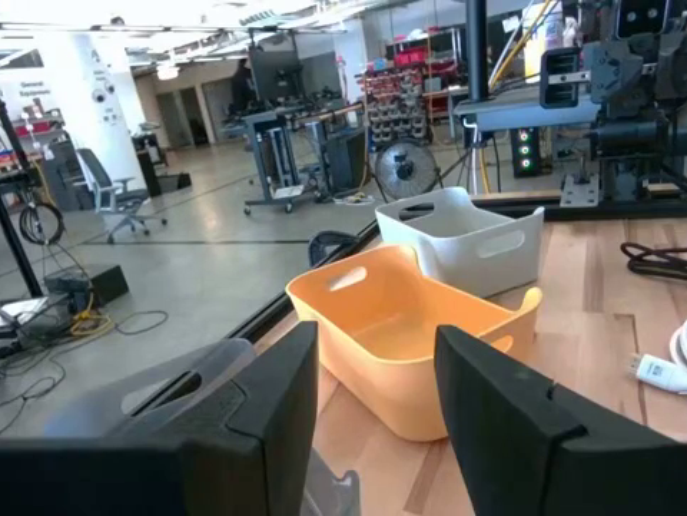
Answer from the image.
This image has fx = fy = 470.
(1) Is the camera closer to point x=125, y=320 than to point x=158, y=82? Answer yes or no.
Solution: yes
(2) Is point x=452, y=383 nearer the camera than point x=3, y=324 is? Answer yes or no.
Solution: yes
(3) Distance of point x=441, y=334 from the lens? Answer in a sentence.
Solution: The z-distance from the camera to point x=441, y=334 is 0.10 m.
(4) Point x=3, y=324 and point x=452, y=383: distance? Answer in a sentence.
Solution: The segment joining point x=3, y=324 and point x=452, y=383 has a length of 3.44 m.
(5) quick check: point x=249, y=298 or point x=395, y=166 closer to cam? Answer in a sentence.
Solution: Comparing point x=249, y=298 with point x=395, y=166, the nearer to the camera is point x=249, y=298.
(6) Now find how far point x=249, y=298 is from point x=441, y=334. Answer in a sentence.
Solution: The distance separating point x=441, y=334 and point x=249, y=298 is roughly 2.51 m.
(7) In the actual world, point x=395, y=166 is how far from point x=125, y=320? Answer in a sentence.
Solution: distance from point x=395, y=166 to point x=125, y=320 is roughly 2.12 m
